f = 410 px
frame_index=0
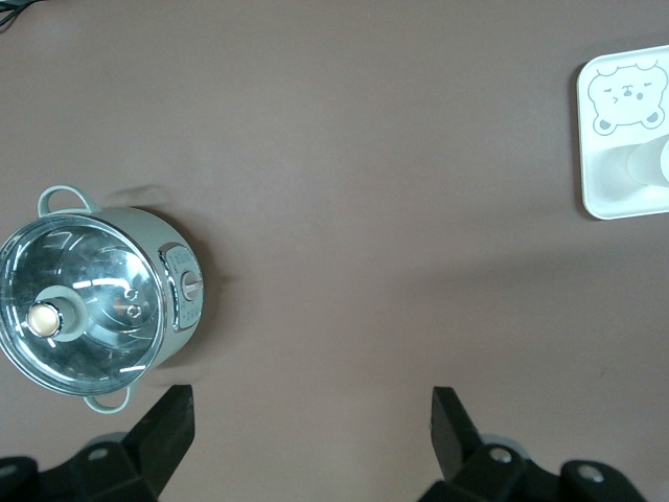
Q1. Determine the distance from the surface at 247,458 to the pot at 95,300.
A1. approximately 14 inches

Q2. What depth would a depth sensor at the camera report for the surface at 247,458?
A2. approximately 27 inches

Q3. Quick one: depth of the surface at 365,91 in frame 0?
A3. approximately 23 inches

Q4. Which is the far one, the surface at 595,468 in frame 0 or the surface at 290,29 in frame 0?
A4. the surface at 290,29 in frame 0

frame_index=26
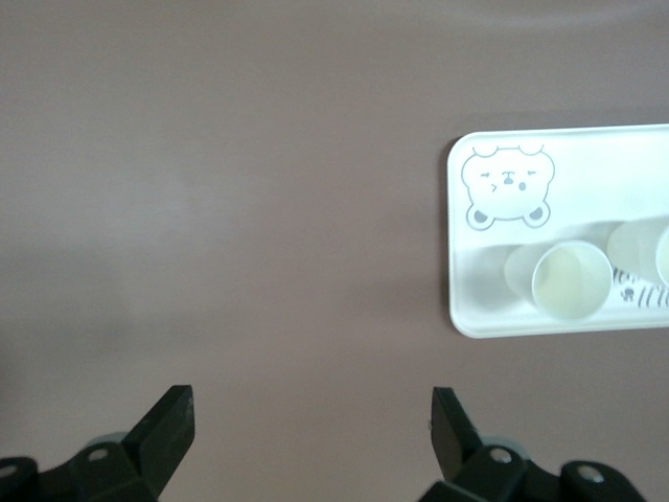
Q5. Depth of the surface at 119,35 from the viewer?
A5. approximately 16 inches

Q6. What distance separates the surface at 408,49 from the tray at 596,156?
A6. approximately 9 inches

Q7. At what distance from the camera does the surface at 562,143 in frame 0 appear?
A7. approximately 22 inches

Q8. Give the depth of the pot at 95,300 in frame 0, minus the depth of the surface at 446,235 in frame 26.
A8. 5 inches

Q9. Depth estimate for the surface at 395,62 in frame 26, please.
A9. approximately 17 inches

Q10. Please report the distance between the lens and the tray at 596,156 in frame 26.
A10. approximately 17 inches

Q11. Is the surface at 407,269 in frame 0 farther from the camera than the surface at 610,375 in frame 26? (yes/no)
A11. yes

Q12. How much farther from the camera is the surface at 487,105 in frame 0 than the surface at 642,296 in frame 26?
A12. 4 inches

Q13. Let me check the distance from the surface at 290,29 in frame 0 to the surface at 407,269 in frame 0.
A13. approximately 15 inches

